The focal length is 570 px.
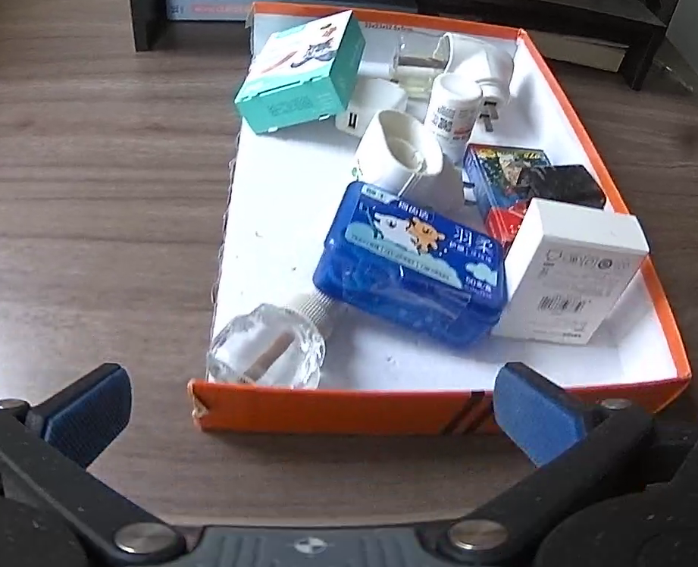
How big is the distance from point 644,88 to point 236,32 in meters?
0.409

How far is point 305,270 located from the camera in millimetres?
303

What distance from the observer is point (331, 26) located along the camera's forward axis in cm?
37.3

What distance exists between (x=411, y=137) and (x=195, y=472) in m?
0.208

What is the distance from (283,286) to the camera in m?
0.296

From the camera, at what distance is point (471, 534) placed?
64 mm

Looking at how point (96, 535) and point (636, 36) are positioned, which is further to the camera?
point (636, 36)

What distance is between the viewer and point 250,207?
1.079 ft

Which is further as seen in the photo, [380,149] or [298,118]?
[298,118]

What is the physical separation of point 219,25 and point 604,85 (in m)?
0.372

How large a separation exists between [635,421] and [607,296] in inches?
7.30

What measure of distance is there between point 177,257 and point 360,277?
0.110 m

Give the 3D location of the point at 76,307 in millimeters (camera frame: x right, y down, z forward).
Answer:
(-142, 14, 272)

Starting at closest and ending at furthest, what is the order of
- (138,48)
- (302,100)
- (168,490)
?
(168,490), (302,100), (138,48)

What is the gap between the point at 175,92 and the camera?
396 mm

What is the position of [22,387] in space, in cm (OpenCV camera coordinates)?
(-15.7, 5.4, 23.9)

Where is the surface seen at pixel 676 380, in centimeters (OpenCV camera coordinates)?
(15.2, 4.7, 22.9)

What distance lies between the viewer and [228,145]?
36.4cm

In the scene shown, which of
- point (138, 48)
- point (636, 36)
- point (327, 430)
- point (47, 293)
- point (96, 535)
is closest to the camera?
point (96, 535)

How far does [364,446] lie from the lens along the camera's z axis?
0.811 feet

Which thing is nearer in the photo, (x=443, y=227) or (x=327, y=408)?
(x=327, y=408)

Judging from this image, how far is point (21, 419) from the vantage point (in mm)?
91

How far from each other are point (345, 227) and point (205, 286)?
8.6 cm
